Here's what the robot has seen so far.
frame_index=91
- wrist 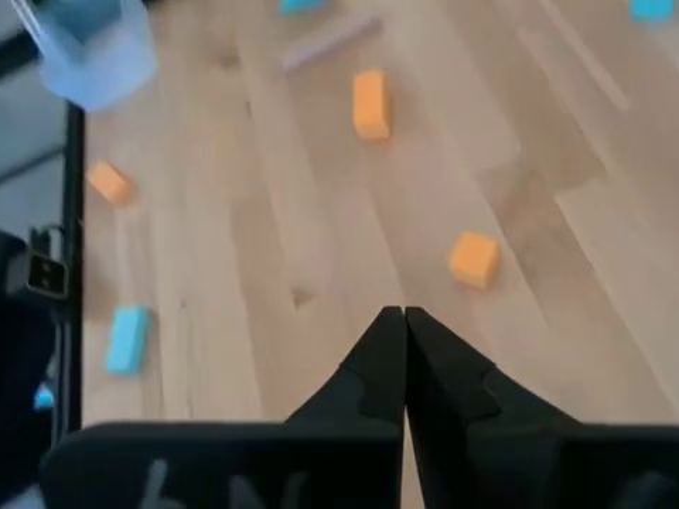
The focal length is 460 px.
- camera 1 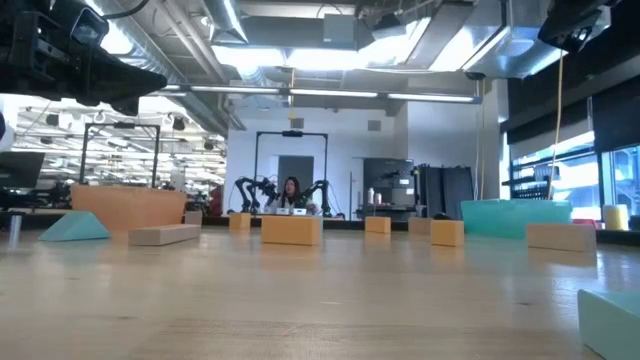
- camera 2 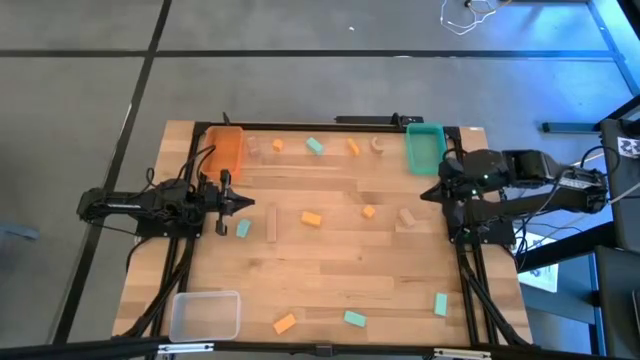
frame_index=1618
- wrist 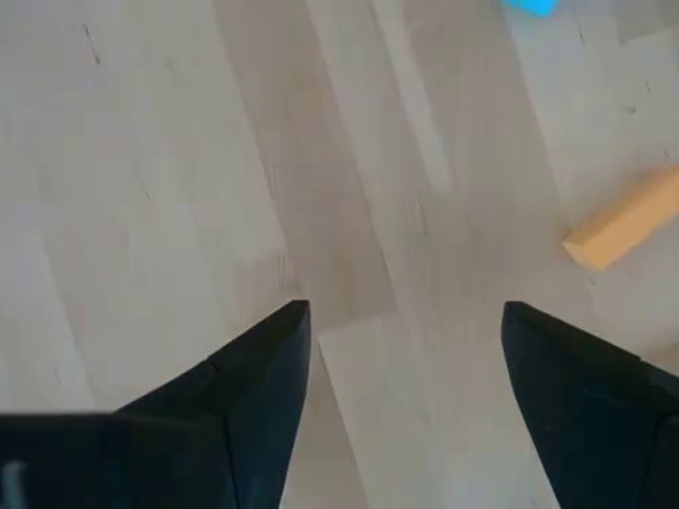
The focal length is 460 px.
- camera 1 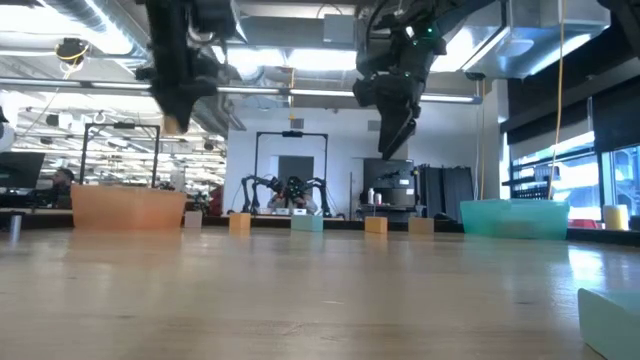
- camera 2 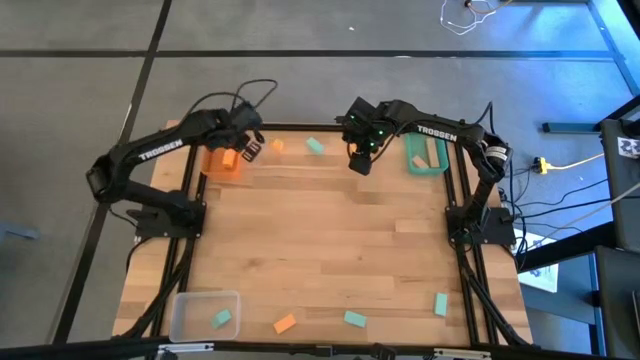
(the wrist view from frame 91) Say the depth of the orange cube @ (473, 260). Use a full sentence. Looking through the camera, the orange cube @ (473, 260) is about 342 millimeters away.
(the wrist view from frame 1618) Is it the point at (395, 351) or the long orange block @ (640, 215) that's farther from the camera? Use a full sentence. Of the point at (395, 351) and the long orange block @ (640, 215), the one sitting further away is the point at (395, 351).
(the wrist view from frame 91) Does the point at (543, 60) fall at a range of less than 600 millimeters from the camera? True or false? True
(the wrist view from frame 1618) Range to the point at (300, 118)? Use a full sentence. From the look of it, the point at (300, 118) is 243 millimeters from the camera.
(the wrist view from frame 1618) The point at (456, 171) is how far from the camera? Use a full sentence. In camera coordinates, the point at (456, 171) has a depth of 234 millimeters.
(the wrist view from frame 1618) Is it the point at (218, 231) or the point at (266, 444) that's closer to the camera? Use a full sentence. The nearer to the camera, of the point at (218, 231) and the point at (266, 444), is the point at (266, 444).
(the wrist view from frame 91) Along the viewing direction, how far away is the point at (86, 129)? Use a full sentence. The distance from the camera to the point at (86, 129) is 605 millimeters.
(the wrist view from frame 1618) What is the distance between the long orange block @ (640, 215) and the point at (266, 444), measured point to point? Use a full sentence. The distance of the long orange block @ (640, 215) from the point at (266, 444) is about 190 millimeters.
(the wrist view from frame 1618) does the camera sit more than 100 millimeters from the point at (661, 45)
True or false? True
